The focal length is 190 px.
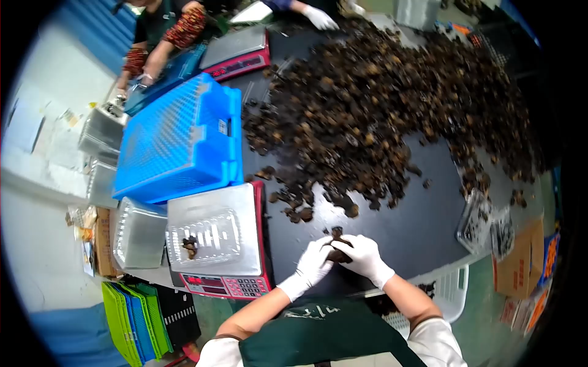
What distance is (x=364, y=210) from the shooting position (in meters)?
0.463

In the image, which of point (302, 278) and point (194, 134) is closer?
point (302, 278)

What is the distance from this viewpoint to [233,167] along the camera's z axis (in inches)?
22.04

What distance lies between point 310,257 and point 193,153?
38.7 cm

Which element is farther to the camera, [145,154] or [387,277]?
[145,154]

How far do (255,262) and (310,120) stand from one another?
383mm

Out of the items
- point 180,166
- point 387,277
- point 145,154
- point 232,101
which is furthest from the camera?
point 232,101

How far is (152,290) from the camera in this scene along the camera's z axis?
0.911 m

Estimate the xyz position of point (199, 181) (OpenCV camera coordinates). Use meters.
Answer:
(-0.266, -0.015, 0.528)

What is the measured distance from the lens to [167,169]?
450 mm

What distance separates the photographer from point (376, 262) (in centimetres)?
36.6

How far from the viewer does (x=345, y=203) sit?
18.36 inches

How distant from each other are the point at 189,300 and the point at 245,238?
52.82 inches

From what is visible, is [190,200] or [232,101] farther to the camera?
[232,101]

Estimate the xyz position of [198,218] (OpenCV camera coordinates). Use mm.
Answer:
(-236, 85, 456)

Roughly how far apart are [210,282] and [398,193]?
0.566 metres

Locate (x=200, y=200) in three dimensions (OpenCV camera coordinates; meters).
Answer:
(-0.230, 0.038, 0.462)

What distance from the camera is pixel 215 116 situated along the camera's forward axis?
551 millimetres

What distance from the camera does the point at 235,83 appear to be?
2.203 feet

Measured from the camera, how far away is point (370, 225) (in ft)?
1.478

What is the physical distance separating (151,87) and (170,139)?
0.491 m

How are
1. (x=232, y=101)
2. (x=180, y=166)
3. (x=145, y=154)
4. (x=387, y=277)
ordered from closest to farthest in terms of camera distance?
(x=387, y=277)
(x=180, y=166)
(x=145, y=154)
(x=232, y=101)

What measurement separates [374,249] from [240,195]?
340mm
